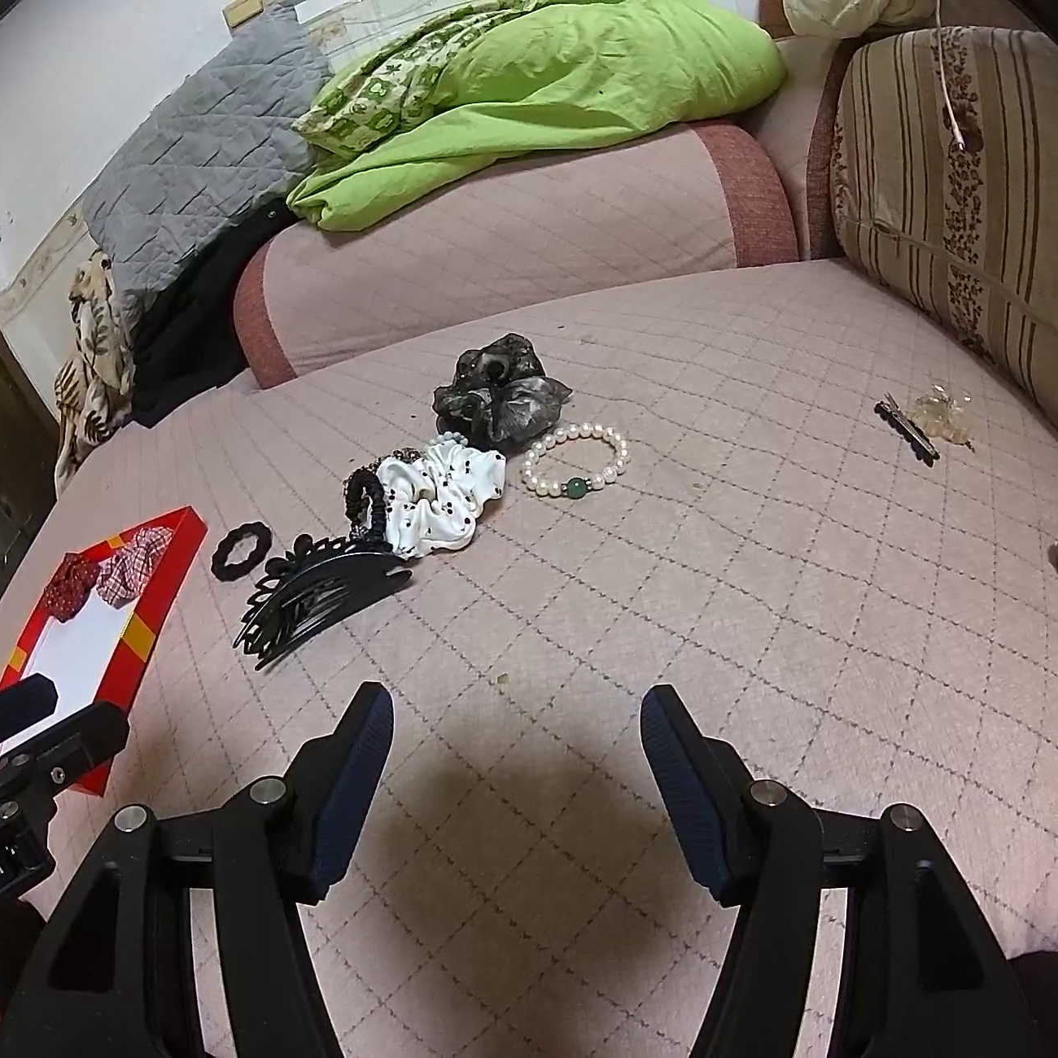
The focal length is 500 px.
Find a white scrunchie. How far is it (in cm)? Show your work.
Location: (435, 497)
Edges: (387, 502), (503, 485)
Size in the image = √((503 − 387)² + (502 − 485)²) = 117 px
True size ≈ 7.2 cm
Distance from the camera = focal length × true size ÷ size in the image = 500 × 7.2 ÷ 117 = 30.8 cm
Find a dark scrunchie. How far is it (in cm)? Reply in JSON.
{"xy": [228, 570], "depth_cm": 33.2}
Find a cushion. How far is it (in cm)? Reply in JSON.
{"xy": [860, 615], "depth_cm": 18.1}
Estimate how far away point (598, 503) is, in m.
0.281
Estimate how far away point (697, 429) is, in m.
0.299
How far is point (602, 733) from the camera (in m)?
0.191
